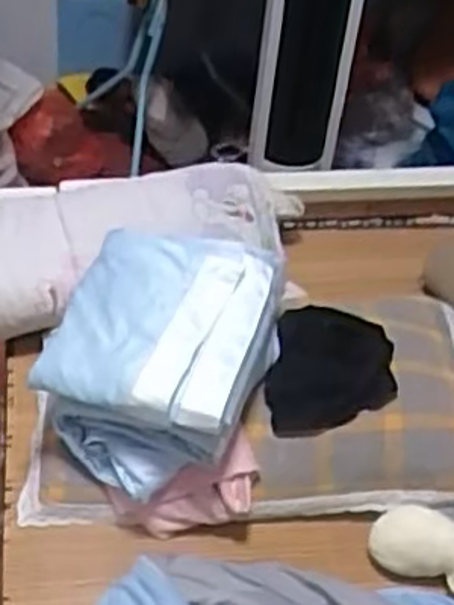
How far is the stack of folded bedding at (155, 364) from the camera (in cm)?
104.8
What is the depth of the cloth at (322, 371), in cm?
108.5
